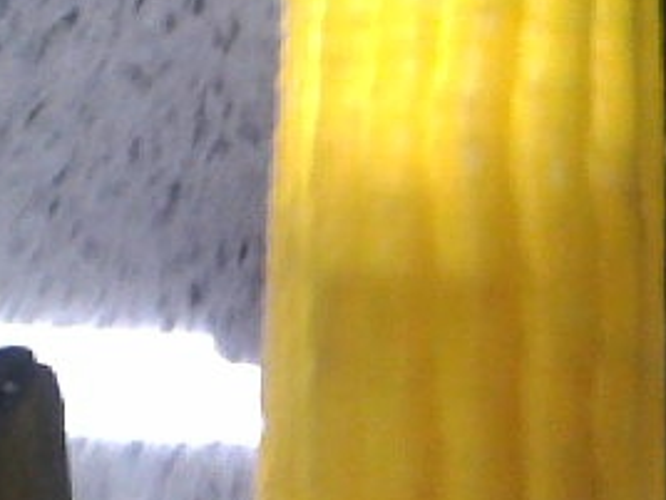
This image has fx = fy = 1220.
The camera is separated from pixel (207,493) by 0.192 m.
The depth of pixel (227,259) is 0.188 m.
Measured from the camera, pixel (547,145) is 0.136 m away.
